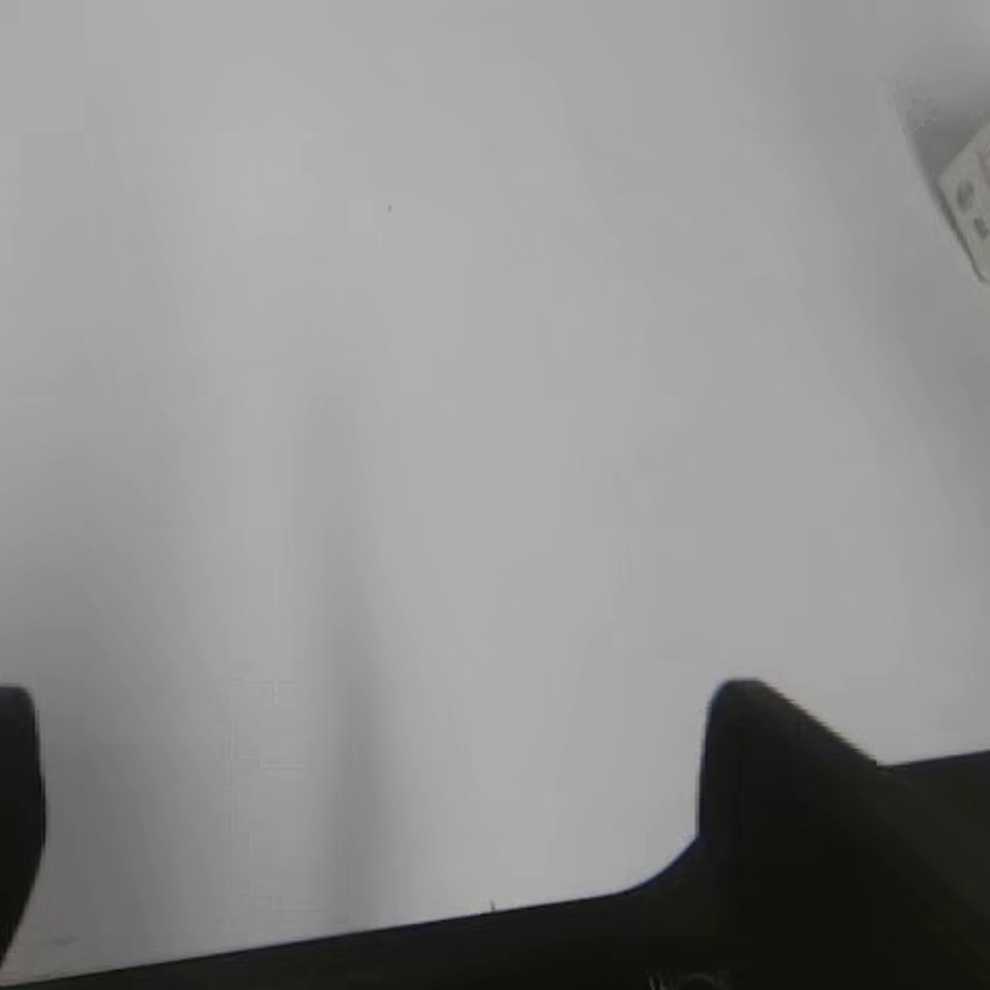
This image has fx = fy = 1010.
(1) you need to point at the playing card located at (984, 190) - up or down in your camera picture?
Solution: Direction: up.
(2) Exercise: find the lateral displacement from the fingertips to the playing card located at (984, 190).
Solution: Estimate: 23 cm right.
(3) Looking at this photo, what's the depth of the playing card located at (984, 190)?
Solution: That's 38 cm.
